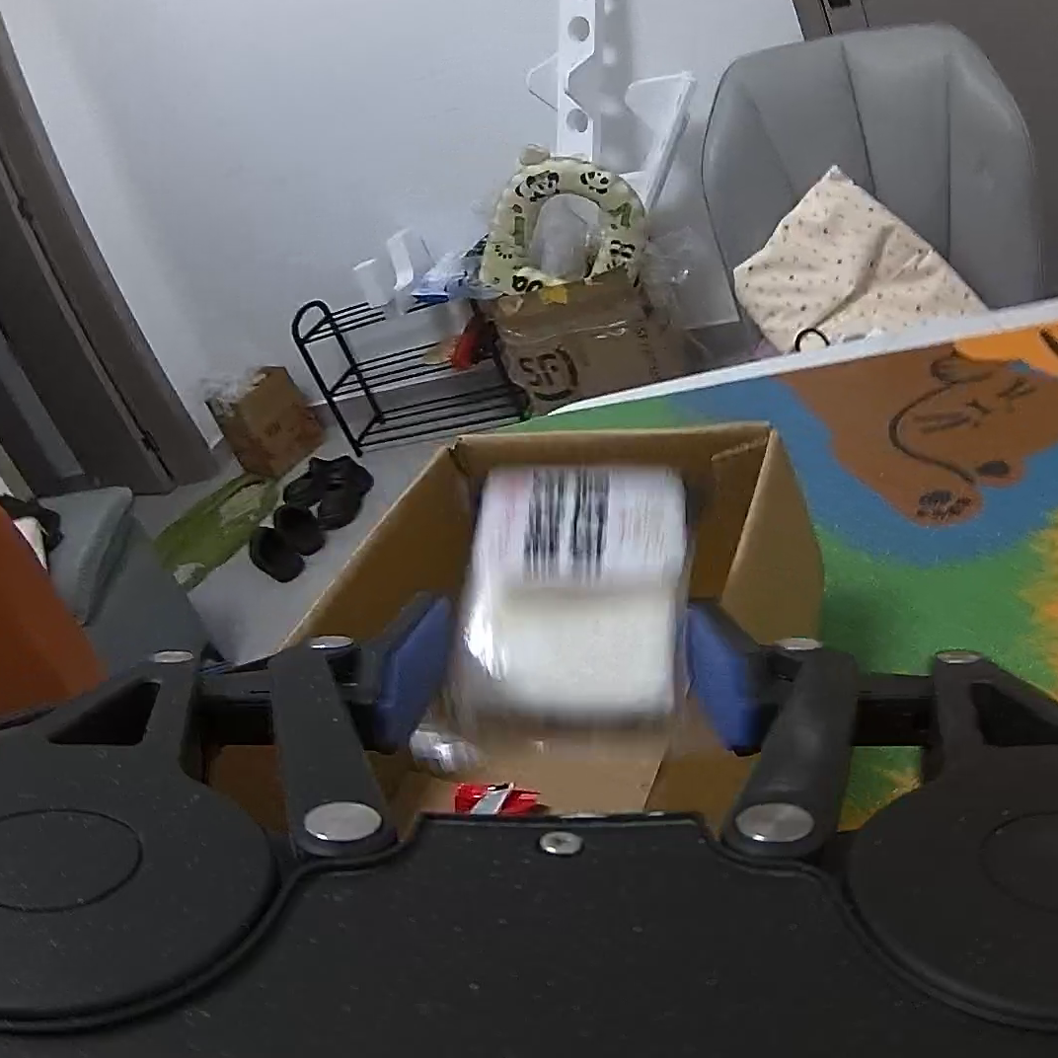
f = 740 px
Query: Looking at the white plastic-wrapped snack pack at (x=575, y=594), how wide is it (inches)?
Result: Around 1.7 in
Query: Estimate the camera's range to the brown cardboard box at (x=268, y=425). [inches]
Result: Around 94.9 in
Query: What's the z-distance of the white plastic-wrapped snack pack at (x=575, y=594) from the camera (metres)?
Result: Around 0.138 m
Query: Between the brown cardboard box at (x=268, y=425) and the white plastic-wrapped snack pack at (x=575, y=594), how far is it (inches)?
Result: Around 97.9 in
